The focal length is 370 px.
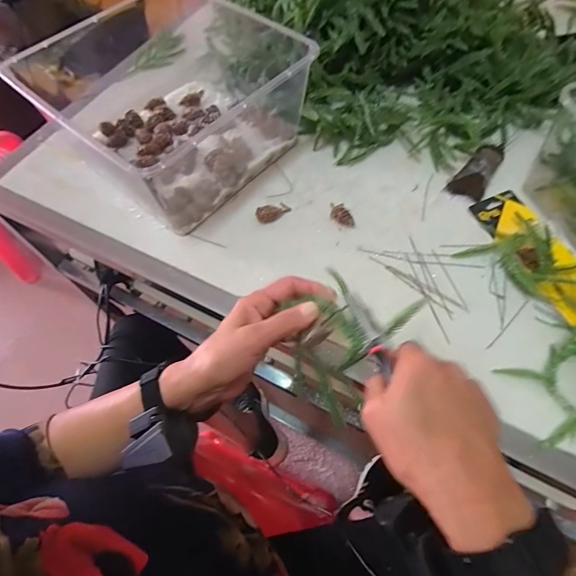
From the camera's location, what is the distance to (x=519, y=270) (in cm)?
45.8

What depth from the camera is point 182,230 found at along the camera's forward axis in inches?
19.88

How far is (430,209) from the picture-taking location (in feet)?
1.75

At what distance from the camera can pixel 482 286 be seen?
471 millimetres

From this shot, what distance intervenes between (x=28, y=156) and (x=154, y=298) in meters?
0.30

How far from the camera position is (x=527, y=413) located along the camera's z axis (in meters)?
0.40

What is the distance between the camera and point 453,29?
22.61 inches

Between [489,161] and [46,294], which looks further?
[46,294]

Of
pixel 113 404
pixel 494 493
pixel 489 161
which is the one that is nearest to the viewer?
pixel 494 493

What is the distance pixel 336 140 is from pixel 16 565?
0.59 m

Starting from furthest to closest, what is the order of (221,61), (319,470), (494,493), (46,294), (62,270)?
(46,294), (319,470), (62,270), (221,61), (494,493)

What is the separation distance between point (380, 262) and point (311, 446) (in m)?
0.78

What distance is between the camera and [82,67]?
103.4 cm

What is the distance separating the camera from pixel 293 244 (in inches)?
19.78

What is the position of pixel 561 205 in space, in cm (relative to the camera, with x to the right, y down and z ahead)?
(38.5, -11.6, 52.0)

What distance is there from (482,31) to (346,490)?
41.70 inches

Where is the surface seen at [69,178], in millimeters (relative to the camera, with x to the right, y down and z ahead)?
(-331, -166, 561)

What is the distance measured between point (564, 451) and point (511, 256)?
223mm

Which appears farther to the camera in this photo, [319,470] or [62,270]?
[319,470]

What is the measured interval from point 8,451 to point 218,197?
1.188ft

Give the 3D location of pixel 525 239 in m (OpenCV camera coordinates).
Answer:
(0.303, -0.061, 0.472)

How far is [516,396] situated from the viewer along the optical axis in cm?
40.9
